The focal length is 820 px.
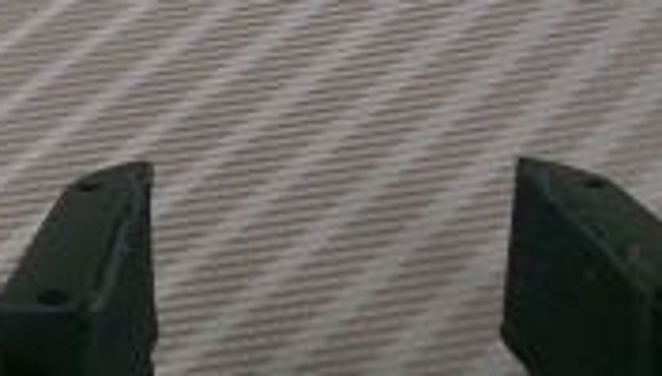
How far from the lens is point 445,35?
7.31 inches

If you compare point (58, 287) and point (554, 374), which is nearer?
point (58, 287)

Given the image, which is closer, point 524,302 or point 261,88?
point 524,302

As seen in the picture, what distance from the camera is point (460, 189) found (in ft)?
0.557

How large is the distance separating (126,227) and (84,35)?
0.106 metres

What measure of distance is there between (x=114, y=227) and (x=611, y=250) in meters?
0.049

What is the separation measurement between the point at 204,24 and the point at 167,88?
0.060ft

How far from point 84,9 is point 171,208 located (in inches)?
2.12

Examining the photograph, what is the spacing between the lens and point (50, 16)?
179mm

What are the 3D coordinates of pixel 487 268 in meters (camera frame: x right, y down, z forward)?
(0.030, 0.016, 0.163)

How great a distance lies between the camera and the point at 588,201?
90 millimetres

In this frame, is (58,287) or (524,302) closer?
(58,287)

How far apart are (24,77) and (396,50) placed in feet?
0.269

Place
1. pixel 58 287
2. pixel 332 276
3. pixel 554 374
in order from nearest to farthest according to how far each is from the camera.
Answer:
pixel 58 287, pixel 554 374, pixel 332 276

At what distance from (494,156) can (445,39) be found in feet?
0.099

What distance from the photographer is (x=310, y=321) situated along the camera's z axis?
0.512 ft

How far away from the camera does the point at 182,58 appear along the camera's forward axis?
0.178 metres

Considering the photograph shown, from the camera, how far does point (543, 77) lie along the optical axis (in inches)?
7.20

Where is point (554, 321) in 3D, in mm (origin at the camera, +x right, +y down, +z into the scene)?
(24, 14, 90)

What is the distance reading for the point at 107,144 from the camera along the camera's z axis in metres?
0.167

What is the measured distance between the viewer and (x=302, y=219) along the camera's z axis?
0.164 meters

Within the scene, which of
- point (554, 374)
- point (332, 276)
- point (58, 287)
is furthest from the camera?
point (332, 276)

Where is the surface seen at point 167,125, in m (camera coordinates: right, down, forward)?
(-0.035, -0.013, 0.171)
